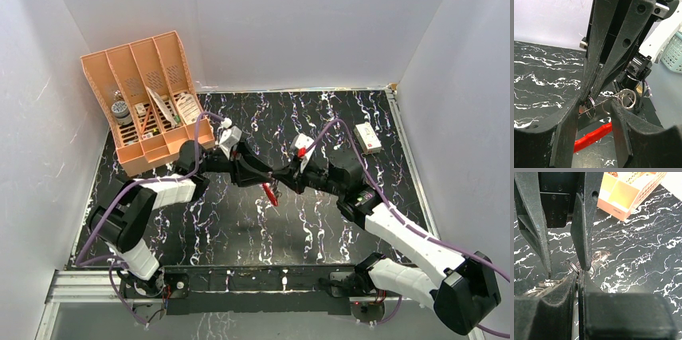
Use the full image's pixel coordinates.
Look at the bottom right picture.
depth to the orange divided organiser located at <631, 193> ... 440 mm
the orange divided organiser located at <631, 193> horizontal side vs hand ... right
